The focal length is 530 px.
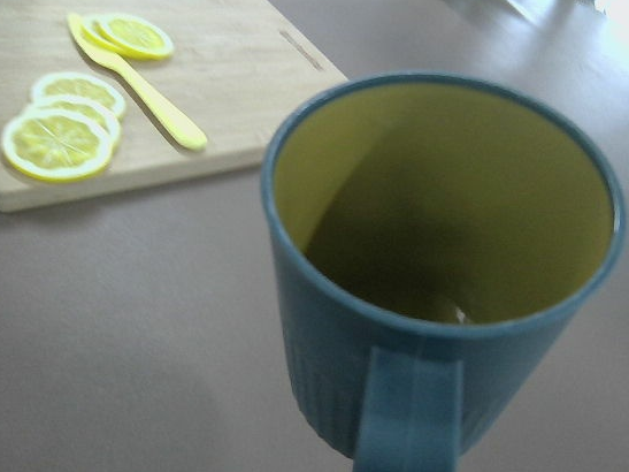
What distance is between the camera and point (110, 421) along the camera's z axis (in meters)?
0.281

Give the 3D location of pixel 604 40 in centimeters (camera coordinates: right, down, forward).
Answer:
(57.7, -38.9, 103.8)

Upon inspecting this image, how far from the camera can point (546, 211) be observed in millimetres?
142

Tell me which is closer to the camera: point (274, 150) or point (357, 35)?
point (274, 150)

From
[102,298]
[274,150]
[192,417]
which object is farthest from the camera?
[102,298]

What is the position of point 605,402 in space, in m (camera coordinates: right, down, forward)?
(0.240, 0.137, 0.433)

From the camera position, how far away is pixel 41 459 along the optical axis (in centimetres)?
25.6

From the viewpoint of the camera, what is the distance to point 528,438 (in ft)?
1.293

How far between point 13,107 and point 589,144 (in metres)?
0.396

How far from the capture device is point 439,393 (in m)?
0.098

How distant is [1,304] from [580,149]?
0.297m

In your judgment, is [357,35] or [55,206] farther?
[357,35]

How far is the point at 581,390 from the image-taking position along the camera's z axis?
43.4 cm

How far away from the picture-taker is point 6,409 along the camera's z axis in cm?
26.5

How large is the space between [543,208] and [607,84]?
87.5cm

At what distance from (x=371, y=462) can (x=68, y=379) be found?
241 millimetres

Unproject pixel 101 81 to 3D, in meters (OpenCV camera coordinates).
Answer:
(-0.171, -0.125, 0.436)

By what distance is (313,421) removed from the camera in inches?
6.05

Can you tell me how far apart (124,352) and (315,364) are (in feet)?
0.704

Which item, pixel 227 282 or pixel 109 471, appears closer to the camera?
pixel 109 471

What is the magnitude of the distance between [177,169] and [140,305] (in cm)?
11.6

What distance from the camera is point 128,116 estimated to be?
418 millimetres

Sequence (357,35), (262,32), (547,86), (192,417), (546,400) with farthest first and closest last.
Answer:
(547,86), (357,35), (262,32), (546,400), (192,417)
